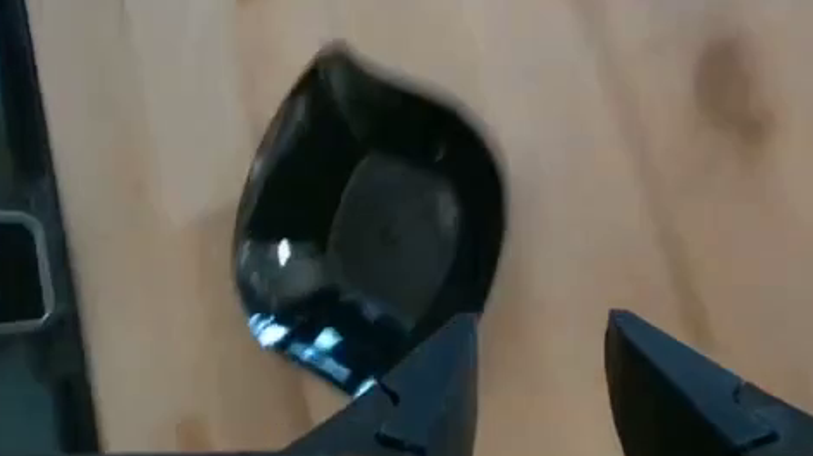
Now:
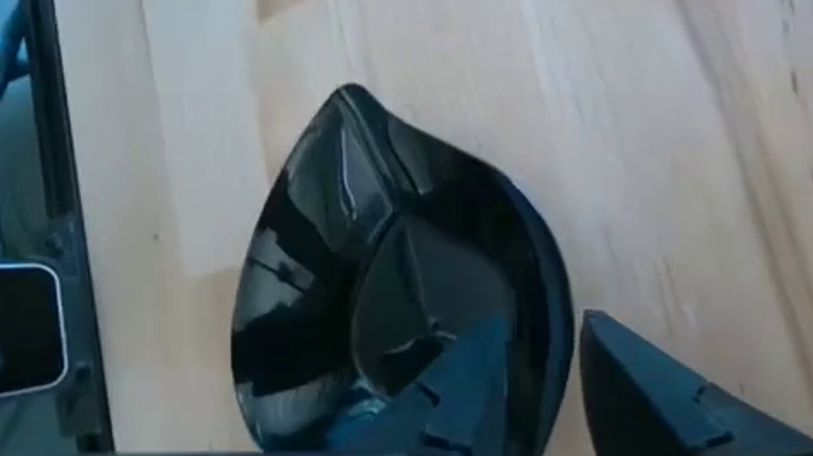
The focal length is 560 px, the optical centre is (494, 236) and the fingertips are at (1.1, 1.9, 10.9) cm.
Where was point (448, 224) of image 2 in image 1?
[409, 156]
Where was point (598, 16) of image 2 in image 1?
out of view
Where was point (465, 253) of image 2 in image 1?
[422, 177]
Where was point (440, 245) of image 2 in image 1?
[401, 172]
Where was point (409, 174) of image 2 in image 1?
[377, 119]
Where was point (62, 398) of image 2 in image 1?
[38, 342]
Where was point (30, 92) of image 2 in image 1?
out of view
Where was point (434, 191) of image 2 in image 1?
[397, 131]
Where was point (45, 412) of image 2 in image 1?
[23, 355]
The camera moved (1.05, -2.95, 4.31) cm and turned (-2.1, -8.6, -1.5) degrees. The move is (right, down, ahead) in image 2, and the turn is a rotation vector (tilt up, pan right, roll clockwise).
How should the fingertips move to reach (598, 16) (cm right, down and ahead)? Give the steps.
Match in image 1: out of view, so can't triangulate
Depth by eye ≈ 12.3 cm
Right of the camera = (x - centre x) × depth / focal length = (598 - 494) × 12.3 / 560 = 2.3 cm
Down from the camera = (y - centre y) × depth / focal length = (16 - 236) × 12.3 / 560 = -4.8 cm
From the fingertips = (right, down, depth) - fingertips = (2.3, -4.8, 12.3) - (1.1, 1.9, 10.9) = (1.2, -6.7, 1.4) cm
Is that point where the fingertips would close? no
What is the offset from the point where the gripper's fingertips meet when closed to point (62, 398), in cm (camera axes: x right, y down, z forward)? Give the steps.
Match in image 1: (38, 342)
Lens distortion: small
With the camera's turn undone = (38, 342) rotated by (2.1, 8.6, 1.5) degrees = (163, 302)
Disparity in x = 163 - 62 = 101 px
Pixels from centre = 163 - 494 = -331 px
Depth = (focal length × move right - pixels from centre × move ahead) / disparity = (560 × 1.05 - (-331) × 4.31) / 101 = (588 - (-1426.61)) / 101 = 2014.61 / 101 = 19.9 cm
Right of the camera ≈ -15.6 cm
Down from the camera ≈ 5.9 cm
From the fingertips = (right, down, depth) - fingertips = (-15.6, 5.9, 19.9) - (1.1, 1.9, 10.9) = (-16.7, 4.0, 9.0) cm
Is that point where the fingertips would close? no
